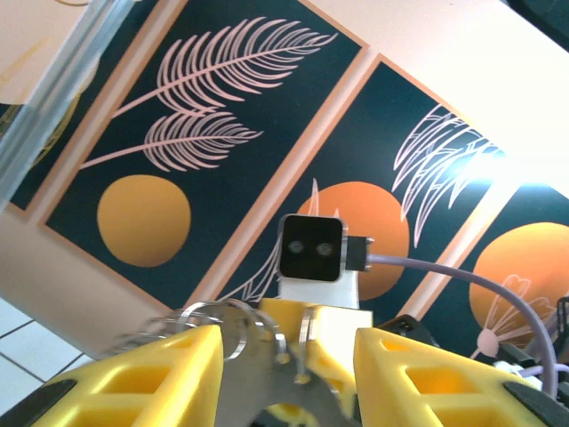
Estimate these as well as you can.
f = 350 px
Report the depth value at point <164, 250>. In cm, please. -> 67.2 cm
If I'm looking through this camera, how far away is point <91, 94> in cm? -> 64.5 cm
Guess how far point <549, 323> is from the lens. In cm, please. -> 66.6 cm
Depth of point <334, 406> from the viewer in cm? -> 14.1 cm
